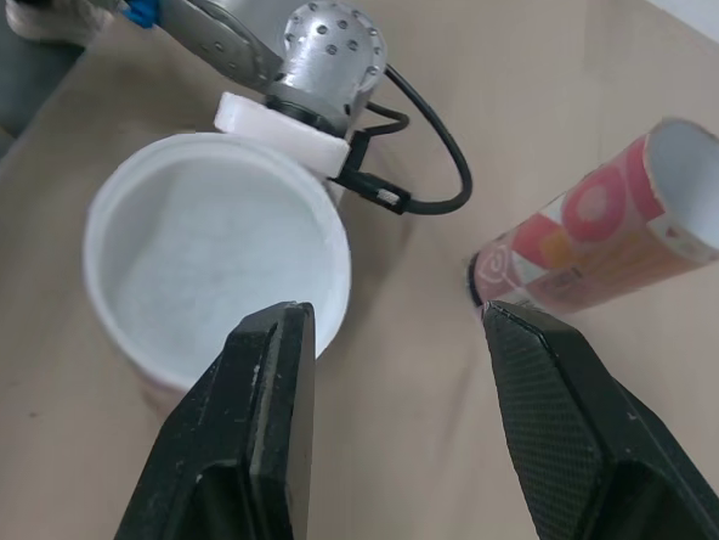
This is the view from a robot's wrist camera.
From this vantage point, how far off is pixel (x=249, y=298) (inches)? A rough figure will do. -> About 5 inches.
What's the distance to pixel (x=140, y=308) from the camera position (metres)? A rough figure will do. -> Somewhere near 0.12 metres.
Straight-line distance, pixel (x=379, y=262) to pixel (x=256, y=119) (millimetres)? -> Estimated: 140 millimetres.
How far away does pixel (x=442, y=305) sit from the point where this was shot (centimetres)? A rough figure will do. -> Roughly 30 centimetres from the viewpoint.
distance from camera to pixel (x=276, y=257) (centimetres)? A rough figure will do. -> Around 14 centimetres.
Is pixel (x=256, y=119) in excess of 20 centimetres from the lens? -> No
